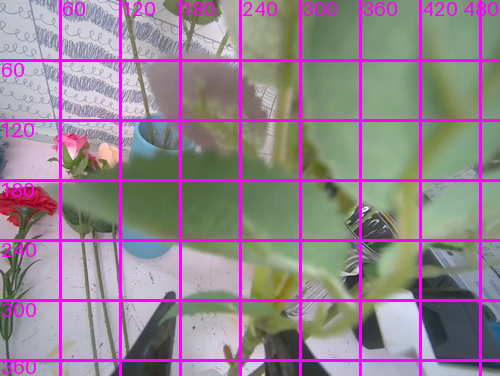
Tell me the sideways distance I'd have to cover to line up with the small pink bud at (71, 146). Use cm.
In the left-right direction, the small pink bud at (71, 146) is displaced from the claw by 24.5 cm to the left.
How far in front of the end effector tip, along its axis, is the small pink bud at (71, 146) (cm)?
Moving straight along its axis, the tool tip reaches the level of the small pink bud at (71, 146) after 27.4 cm.
